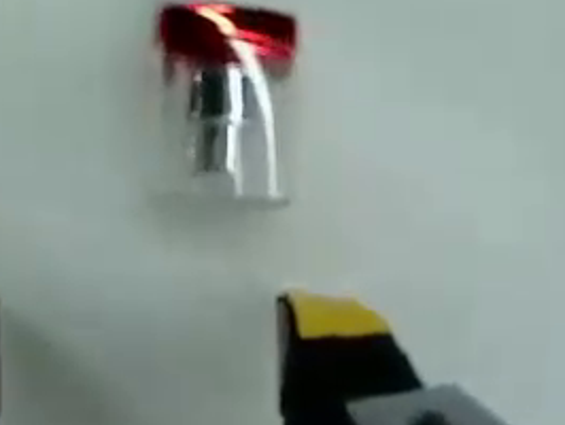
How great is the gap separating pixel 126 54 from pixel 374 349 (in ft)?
0.366

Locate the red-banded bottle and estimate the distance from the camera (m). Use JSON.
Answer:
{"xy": [213, 20], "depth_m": 0.098}

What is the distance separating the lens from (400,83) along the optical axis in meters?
0.153

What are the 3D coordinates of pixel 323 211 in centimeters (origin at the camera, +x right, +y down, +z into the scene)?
(1.4, 0.0, 14.7)

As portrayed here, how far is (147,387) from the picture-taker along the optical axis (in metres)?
0.136

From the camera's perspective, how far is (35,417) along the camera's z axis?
0.417ft

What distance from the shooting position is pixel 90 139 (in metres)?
0.126

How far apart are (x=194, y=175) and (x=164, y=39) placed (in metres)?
0.035

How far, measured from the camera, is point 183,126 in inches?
4.25

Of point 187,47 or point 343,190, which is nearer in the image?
point 187,47

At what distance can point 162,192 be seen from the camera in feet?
0.435

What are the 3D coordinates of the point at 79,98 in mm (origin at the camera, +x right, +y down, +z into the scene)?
(-63, -35, 124)

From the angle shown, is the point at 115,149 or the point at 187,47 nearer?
the point at 187,47

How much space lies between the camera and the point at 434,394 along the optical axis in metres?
0.080

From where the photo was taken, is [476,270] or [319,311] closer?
[319,311]

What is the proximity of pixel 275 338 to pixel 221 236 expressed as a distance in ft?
0.131

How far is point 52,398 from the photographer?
12.8 cm

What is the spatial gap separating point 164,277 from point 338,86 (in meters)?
0.084
